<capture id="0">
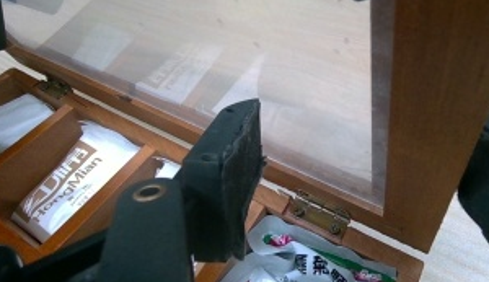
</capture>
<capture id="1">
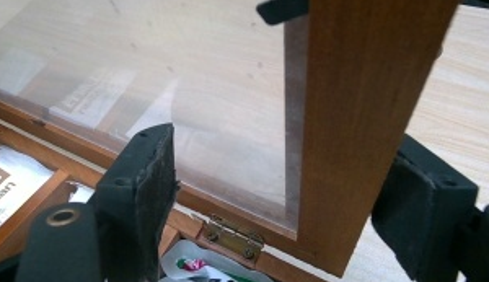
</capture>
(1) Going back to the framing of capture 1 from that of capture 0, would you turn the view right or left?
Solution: right
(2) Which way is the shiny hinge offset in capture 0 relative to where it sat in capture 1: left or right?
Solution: right
